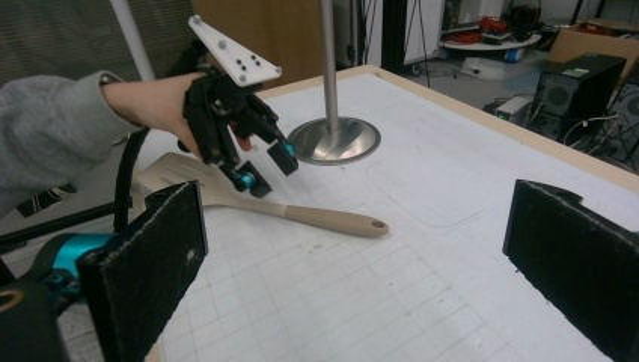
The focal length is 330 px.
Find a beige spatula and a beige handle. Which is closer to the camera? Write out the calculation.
Beige spatula: at (177, 169), depth ≈ 42.8 cm
Beige handle: at (353, 223), depth ≈ 34.3 cm
Depths: 34.3 < 42.8
Closer to the camera: beige handle
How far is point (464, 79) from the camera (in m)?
2.606
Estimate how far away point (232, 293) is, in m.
0.302
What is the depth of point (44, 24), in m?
2.046
